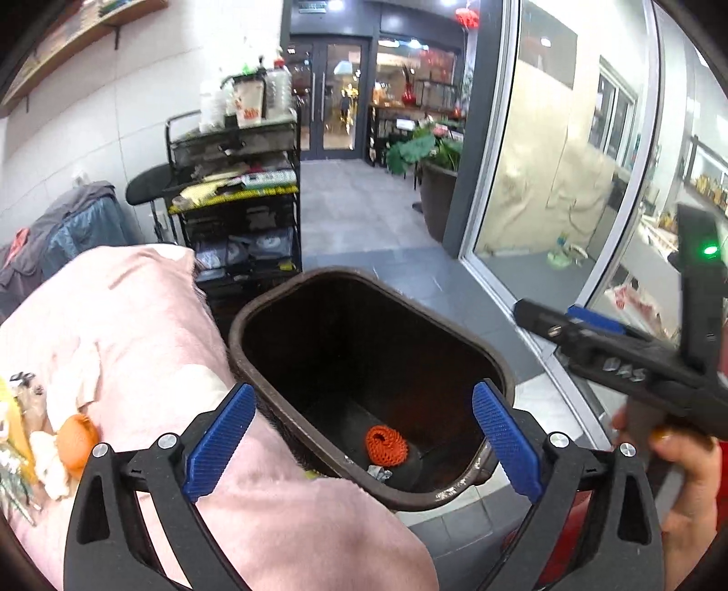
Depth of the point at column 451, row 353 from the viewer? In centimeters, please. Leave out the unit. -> 33
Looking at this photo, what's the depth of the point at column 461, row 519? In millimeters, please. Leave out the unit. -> 600
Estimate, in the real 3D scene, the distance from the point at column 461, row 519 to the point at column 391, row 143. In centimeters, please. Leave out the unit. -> 406
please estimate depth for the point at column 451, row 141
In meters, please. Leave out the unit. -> 1.78
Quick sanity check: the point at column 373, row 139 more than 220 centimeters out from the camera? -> Yes.
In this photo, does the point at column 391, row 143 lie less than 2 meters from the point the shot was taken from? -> No.
